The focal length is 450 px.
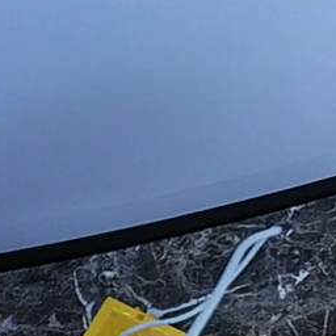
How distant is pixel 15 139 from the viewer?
15.59 inches

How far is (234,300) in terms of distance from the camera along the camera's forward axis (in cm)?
45.3

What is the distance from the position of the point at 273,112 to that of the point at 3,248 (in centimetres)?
35.1

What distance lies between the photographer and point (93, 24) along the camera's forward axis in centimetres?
32.8

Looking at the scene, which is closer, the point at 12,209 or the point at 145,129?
the point at 145,129

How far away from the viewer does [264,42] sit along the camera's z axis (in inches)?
14.90

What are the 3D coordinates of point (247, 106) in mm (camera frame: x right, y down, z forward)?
(78, -59, 433)

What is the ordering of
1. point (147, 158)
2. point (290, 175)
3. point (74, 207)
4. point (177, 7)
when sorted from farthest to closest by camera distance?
point (290, 175) → point (74, 207) → point (147, 158) → point (177, 7)

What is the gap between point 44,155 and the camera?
419 millimetres

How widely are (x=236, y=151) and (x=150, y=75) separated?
0.147m

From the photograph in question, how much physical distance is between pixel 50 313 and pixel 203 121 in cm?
25.7

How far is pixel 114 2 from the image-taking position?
31.8 centimetres

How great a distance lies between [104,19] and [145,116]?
0.363ft

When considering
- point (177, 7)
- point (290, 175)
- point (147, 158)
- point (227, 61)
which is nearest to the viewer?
point (177, 7)

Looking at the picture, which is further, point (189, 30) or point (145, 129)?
point (145, 129)

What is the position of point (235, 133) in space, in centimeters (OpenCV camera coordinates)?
(6.9, -3.5, 45.7)

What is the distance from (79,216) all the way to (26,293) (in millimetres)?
107

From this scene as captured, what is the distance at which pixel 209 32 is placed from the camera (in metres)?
0.358

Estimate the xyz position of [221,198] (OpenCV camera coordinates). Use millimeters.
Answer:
(63, 37, 534)

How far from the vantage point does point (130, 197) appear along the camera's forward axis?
1.619 ft

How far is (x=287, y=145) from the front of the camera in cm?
49.0

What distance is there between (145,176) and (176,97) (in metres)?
0.106

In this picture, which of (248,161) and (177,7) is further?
(248,161)
